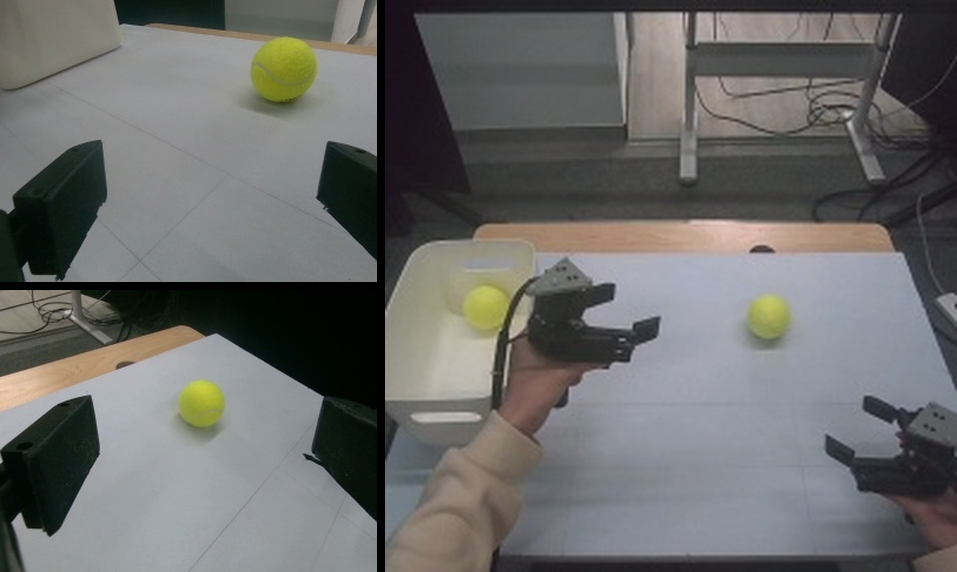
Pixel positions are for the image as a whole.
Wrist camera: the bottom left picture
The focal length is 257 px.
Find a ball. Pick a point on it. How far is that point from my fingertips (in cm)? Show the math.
Where the fingertips would meet: at (200, 420), depth ~ 10.8 cm
Ball: at (203, 404), depth ~ 33.9 cm
Ahead = object depth - fingertip depth = 33.9 - 10.8 = 23.1 cm
Right of the fingertips ~ 1.3 cm
Down from the fingertips ~ -3.1 cm
Distance = sqrt(ahead**2 + right**2 + down**2) = sqrt(23.1**2 + 1.3**2 + (-3.1)**2) = 23.3 cm
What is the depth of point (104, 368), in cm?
47.3
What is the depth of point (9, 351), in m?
1.492
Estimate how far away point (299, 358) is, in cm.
108.1
